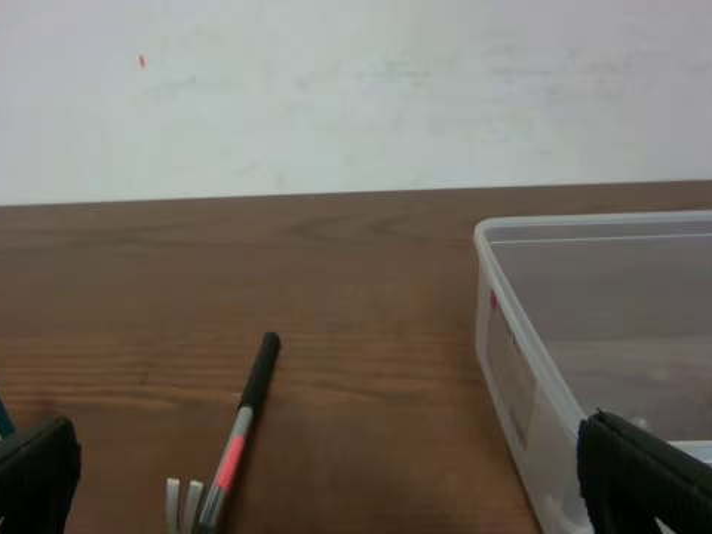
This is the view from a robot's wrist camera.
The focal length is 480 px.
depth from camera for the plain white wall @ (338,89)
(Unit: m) 0.536 meters.
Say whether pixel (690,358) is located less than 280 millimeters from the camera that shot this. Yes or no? No.
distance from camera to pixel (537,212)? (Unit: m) 0.553 meters.
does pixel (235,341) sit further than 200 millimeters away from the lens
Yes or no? Yes.
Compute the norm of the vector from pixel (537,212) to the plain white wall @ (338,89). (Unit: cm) 26.4 centimeters.
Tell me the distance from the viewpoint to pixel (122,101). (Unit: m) 0.537 meters.
